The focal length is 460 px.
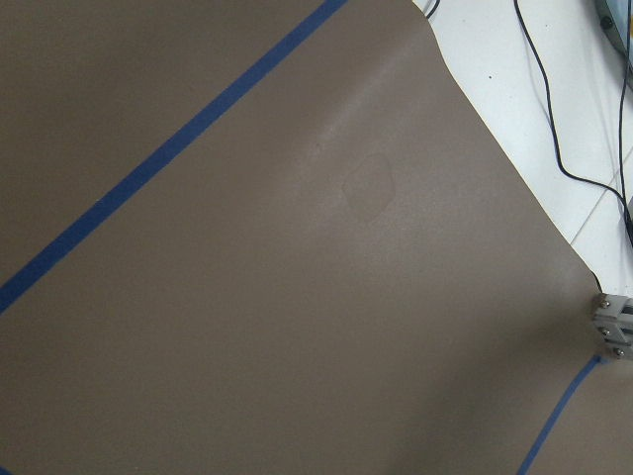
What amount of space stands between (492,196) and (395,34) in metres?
0.155

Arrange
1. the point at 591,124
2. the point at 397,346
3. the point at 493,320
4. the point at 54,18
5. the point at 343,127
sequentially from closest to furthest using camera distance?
the point at 54,18 < the point at 343,127 < the point at 397,346 < the point at 493,320 < the point at 591,124

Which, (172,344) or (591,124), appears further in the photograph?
(591,124)

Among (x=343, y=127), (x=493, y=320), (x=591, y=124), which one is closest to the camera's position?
(x=343, y=127)

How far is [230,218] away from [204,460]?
154mm

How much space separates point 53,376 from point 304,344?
15.2cm

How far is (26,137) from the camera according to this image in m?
0.247

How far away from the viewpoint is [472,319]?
1.255 ft

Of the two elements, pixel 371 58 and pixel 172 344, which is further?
pixel 371 58

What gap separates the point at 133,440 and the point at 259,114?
216 millimetres

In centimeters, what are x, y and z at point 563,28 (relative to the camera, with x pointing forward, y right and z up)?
(58.4, 31.5, 27.0)

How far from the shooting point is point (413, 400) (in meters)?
0.358

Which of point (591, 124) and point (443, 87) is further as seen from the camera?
point (591, 124)

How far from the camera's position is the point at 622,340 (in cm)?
42.8

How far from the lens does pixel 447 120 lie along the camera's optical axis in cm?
36.8

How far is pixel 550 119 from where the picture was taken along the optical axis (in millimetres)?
574

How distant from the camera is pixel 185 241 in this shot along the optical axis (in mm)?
284

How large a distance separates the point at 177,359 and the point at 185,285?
46 mm

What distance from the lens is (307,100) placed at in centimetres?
31.7

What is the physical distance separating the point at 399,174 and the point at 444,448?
22.3 cm

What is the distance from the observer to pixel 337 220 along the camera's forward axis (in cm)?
32.9

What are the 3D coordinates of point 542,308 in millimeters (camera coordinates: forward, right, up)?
(416, 205, -62)

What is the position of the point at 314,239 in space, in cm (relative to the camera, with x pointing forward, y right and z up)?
(32.1, -0.2, 0.0)
